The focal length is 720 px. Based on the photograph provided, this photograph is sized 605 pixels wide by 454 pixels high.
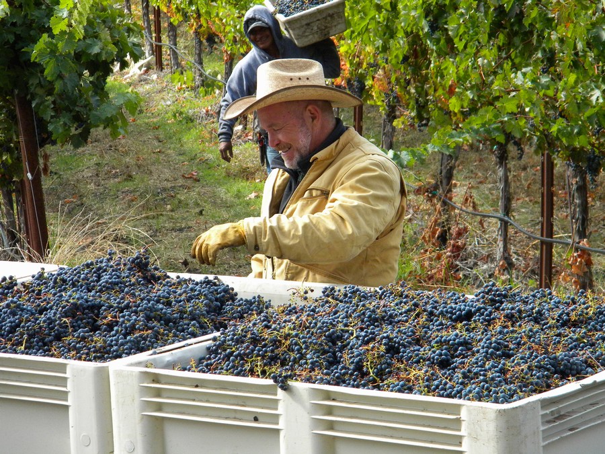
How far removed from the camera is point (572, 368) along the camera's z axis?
1.61 metres

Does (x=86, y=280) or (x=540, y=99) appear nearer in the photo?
(x=86, y=280)

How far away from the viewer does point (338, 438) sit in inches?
58.7

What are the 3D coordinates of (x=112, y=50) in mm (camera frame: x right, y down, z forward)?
(-1235, -1145, 4699)

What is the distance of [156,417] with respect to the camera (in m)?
1.66

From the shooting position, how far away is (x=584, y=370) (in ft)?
5.29

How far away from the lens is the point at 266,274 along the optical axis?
3.13 m

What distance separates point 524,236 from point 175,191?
13.6 ft

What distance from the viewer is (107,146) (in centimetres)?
1052

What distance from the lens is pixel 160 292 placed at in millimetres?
2189

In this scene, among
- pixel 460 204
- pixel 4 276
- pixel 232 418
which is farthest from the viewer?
pixel 460 204

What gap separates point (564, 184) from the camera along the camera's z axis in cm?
805

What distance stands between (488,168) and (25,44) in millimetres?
5941

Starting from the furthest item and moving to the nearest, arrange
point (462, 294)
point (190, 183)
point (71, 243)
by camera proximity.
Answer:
point (190, 183)
point (71, 243)
point (462, 294)

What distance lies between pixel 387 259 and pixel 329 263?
0.39 metres

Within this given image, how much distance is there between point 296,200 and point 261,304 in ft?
2.62

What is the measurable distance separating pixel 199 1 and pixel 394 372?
25.7 feet

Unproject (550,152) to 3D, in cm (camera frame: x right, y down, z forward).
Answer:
(140, -42, 408)

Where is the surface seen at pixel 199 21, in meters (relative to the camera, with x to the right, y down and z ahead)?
(-1.63, -3.24, 11.41)

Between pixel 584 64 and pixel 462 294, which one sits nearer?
pixel 462 294

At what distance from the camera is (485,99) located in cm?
423

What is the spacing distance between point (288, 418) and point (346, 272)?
4.63 feet
